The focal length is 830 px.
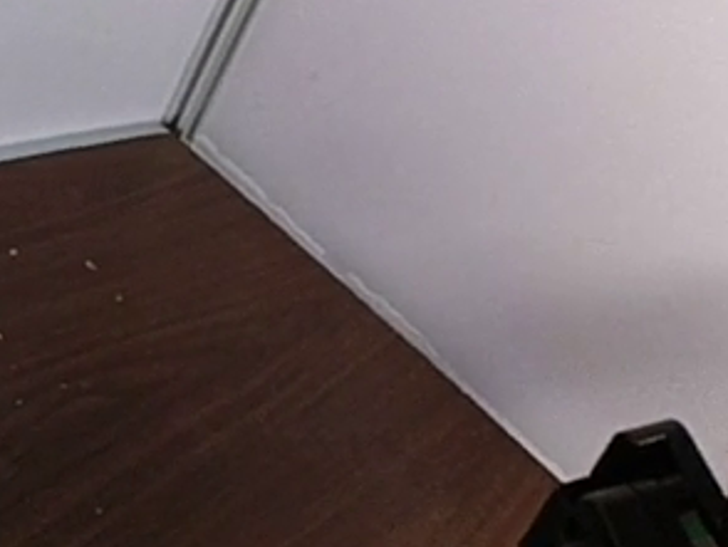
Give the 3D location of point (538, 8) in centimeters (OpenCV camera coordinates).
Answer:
(14.7, -21.7, 65.9)

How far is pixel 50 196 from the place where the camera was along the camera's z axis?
62.4 centimetres

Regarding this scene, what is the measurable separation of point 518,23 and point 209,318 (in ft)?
1.15

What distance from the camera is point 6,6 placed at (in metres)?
0.57

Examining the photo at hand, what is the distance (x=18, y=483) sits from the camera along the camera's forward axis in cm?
41.4

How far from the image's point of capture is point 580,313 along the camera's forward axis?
69.6cm

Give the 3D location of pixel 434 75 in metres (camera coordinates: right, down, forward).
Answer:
(0.064, -0.172, 0.717)

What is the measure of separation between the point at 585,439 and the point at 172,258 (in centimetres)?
38.8

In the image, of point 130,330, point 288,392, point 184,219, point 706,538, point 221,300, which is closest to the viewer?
point 706,538

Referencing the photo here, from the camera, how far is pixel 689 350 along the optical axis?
65.5cm

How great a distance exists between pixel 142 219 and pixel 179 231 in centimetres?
3.3

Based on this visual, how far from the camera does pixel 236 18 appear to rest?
0.79 metres

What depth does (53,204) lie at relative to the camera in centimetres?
61.9

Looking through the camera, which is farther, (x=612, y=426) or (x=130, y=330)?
(x=612, y=426)

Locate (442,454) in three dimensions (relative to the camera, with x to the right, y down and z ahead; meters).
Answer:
(0.061, 0.137, 0.628)

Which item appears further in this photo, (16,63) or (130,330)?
(16,63)

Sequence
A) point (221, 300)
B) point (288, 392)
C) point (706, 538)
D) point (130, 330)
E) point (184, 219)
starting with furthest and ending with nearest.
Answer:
point (184, 219) > point (221, 300) > point (288, 392) > point (130, 330) > point (706, 538)

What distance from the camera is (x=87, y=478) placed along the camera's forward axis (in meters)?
0.44

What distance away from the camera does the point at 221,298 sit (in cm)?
63.9

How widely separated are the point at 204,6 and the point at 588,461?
0.56 m

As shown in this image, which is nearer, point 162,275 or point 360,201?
point 162,275

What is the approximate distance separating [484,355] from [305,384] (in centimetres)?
20.5

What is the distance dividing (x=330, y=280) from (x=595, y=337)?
0.775 ft
